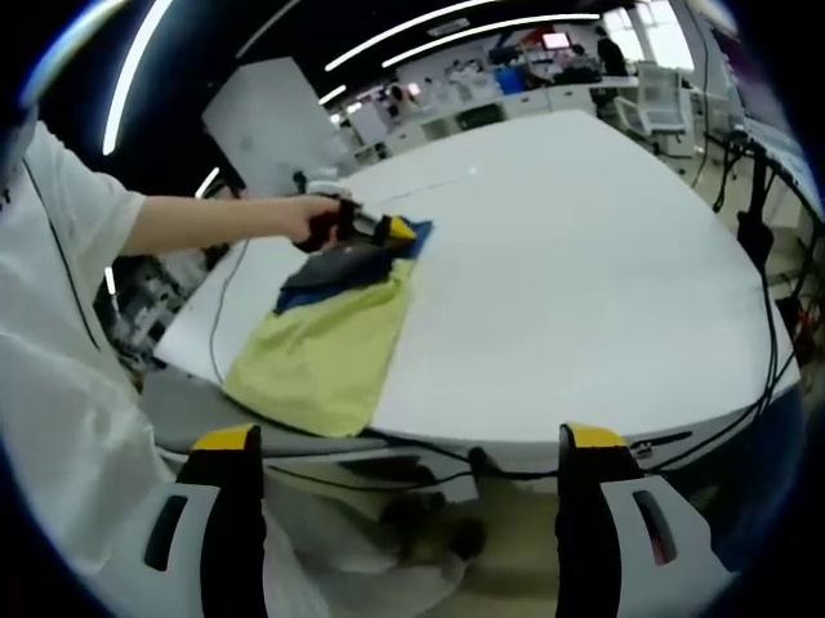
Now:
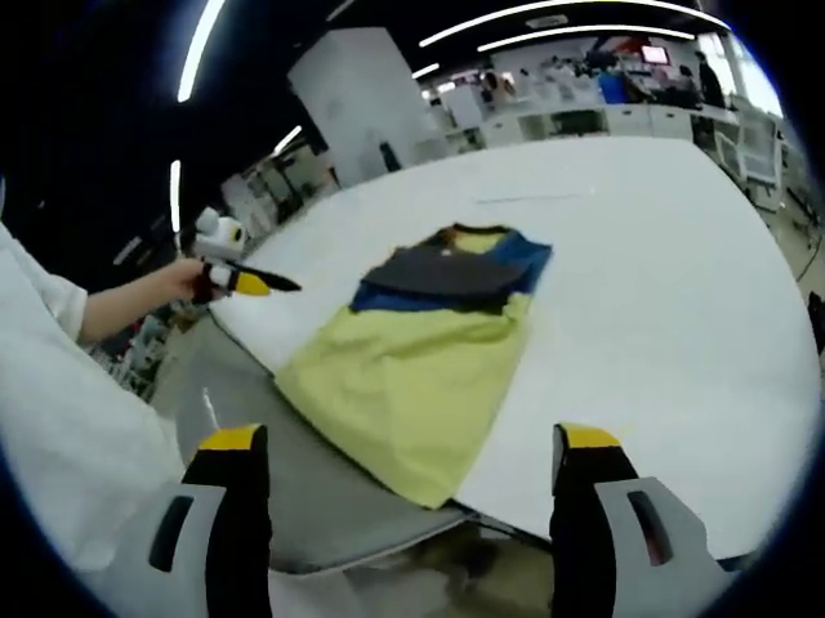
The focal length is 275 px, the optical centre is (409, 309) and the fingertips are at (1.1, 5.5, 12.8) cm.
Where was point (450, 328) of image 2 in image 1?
[350, 302]
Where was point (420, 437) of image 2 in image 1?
[335, 385]
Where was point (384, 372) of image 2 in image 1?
[305, 349]
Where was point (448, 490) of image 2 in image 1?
[363, 419]
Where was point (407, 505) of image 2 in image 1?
[333, 439]
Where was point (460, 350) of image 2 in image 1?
[360, 316]
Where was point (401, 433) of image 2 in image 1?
[322, 389]
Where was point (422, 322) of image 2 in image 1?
[329, 304]
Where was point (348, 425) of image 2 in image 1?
[282, 398]
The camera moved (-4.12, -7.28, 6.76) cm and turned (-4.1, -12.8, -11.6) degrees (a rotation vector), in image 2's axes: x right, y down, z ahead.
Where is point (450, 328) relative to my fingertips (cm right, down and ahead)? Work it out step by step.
Match in image 1: (350, 302)
Lens distortion: small
With the camera's turn undone = (350, 302) rotated by (4.1, 12.8, 11.6) degrees = (416, 277)
Shift in y = 277 - 328 = -51 px
Pixels from centre = 277 - 309 = -32 px
Depth = (focal length × move down - pixels from centre × move ahead) / shift = (275 × (-7.28) - (-32) × 6.76) / (-51) = (-2002 - (-216.32)) / (-51) = -1785.68 / (-51) = 35.0 cm
Right of the camera = (x - centre x) × depth / focal length = (450 - 409) × 35.0 / 275 = 5.2 cm
Down from the camera = (y - centre y) × depth / focal length = (328 - 309) × 35.0 / 275 = 2.4 cm
Offset = (right, down, depth) - fingertips = (5.2, 2.4, 35.0) - (1.1, 5.5, 12.8) = (4.1, -3.1, 22.2) cm
Between the fingers? no
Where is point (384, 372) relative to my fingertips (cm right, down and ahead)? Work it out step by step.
Match in image 1: (305, 349)
Lens distortion: small
With the camera's turn undone = (305, 349) rotated by (4.1, 12.8, 11.6) degrees = (367, 313)
Shift in y = 313 - 372 = -59 px
Pixels from centre = 313 - 309 = 4 px
Depth = (focal length × move down - pixels from centre × move ahead) / shift = (275 × (-7.28) - 4 × 6.76) / (-59) = (-2002 - 27.04) / (-59) = -2029.04 / (-59) = 34.4 cm
Right of the camera ≈ -3.1 cm
Down from the camera ≈ 8.1 cm
Offset = (right, down, depth) - fingertips = (-3.1, 8.1, 34.4) - (1.1, 5.5, 12.8) = (-4.2, 2.6, 21.6) cm
Between the fingers? no
